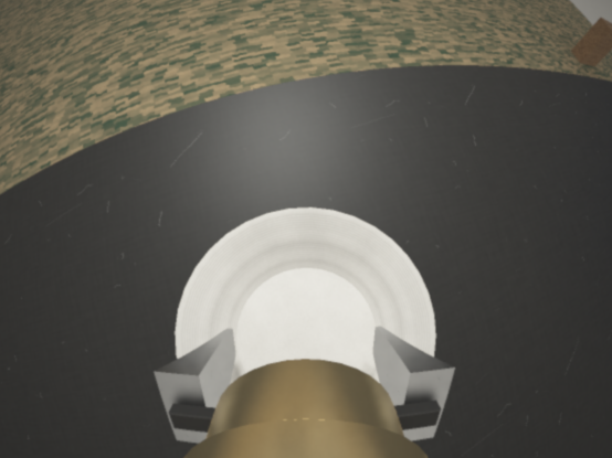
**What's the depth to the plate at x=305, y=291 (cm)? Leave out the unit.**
17.5

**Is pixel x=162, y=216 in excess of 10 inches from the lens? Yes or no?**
no

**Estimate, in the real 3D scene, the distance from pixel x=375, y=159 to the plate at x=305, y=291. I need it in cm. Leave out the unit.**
10.3

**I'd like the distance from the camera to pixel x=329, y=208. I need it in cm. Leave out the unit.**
19.6

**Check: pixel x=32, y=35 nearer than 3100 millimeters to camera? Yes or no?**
yes

